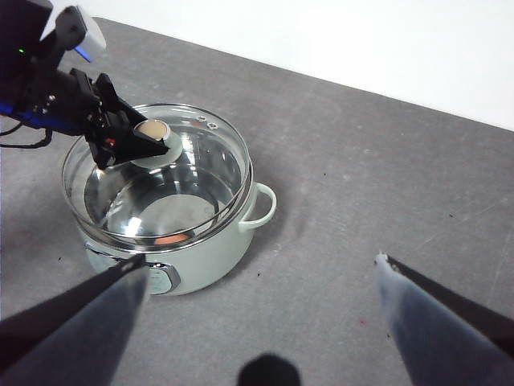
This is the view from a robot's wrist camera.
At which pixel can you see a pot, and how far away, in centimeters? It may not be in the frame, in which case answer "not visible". 218,256, 46.1cm
